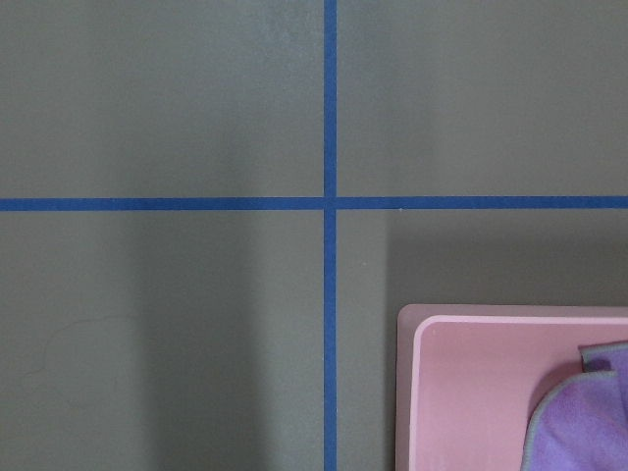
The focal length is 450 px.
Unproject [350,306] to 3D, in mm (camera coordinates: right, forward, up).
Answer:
(28, 360, -58)

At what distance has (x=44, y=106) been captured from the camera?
0.360 meters

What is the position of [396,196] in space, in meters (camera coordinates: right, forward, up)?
(0.065, 0.359, 0.030)

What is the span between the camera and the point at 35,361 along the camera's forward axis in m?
0.361

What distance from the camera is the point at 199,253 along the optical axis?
0.360m

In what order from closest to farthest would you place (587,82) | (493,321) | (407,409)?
(493,321)
(407,409)
(587,82)

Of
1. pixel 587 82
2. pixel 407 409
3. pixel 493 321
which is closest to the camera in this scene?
pixel 493 321

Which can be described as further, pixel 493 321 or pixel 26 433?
pixel 26 433

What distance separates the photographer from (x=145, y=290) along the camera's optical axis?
36.0 cm

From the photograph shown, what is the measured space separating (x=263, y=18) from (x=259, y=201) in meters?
0.145

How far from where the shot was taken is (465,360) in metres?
0.356

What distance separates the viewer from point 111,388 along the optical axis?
36.0cm

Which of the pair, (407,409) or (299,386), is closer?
(407,409)

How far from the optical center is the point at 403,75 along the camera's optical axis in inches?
14.13

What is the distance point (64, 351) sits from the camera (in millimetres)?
361

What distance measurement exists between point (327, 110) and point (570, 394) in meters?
0.281

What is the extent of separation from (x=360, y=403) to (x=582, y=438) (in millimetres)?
159

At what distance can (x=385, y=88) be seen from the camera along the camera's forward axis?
35.9 cm

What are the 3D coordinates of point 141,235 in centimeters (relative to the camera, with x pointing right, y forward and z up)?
(-13.8, 36.0, -0.1)

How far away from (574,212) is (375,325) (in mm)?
181

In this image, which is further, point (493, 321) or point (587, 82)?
point (587, 82)

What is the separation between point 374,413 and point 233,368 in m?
0.118

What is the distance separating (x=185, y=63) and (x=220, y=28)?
0.038 metres
